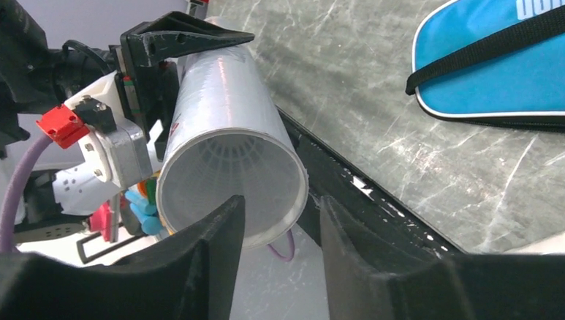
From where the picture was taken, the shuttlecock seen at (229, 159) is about 0.190m away.
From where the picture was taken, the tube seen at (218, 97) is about 0.169m away.
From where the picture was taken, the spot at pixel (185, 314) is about 0.067m away.
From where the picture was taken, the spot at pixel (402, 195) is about 0.339m away.
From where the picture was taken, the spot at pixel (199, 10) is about 0.638m away.
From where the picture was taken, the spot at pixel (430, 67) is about 0.280m away.
